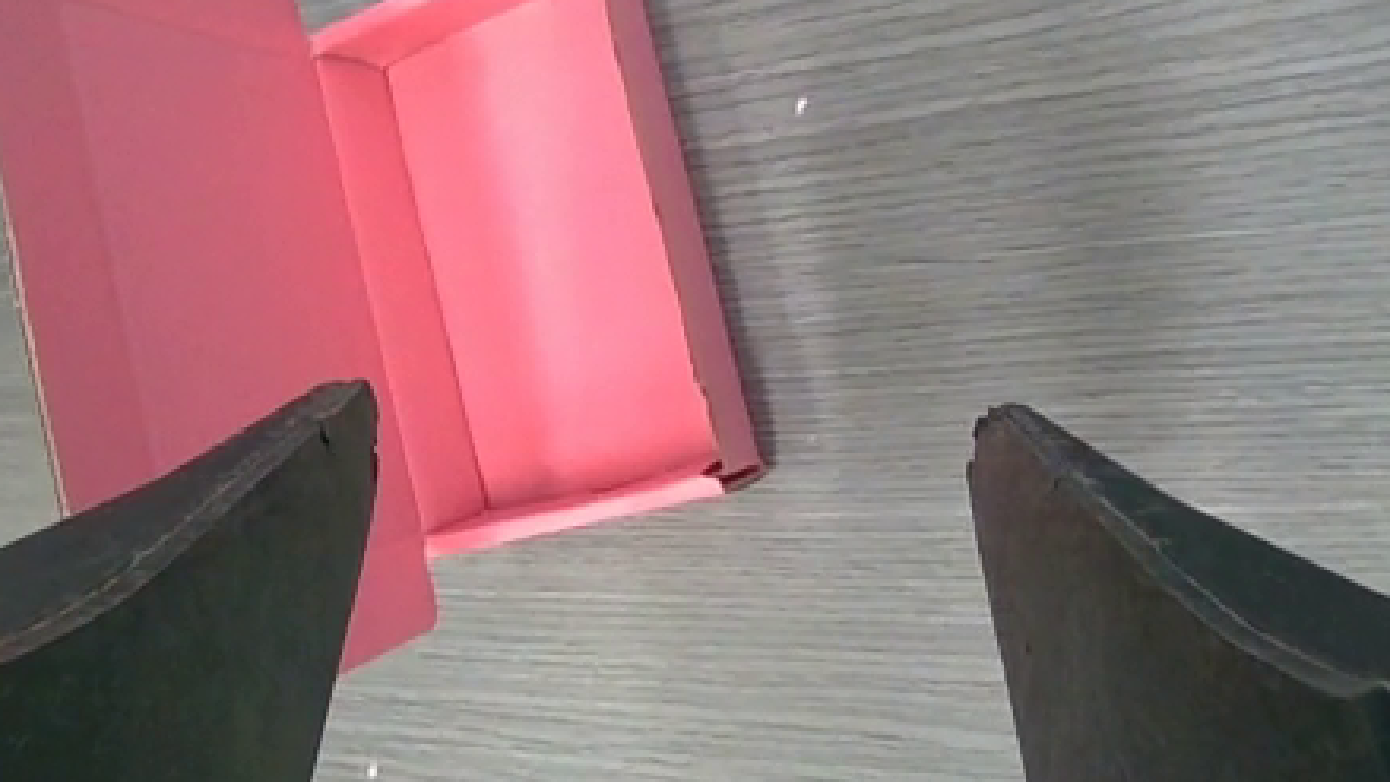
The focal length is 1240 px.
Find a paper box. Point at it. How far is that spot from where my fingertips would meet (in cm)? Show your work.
Where the fingertips would meet: pixel (668, 424), depth ≈ 14.9 cm
Paper box: pixel (429, 197), depth ≈ 31.8 cm
Ahead = object depth − fingertip depth = 31.8 − 14.9 = 16.9 cm
Right of the fingertips ≈ -6.5 cm
Down from the fingertips ≈ -3.7 cm
Distance = √(ahead² + right² + down²) = √(16.9² + (-6.5)² + (-3.7)²) = 18.5 cm
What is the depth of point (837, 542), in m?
0.272
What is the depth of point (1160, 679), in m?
0.091
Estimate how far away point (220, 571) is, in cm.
10.2
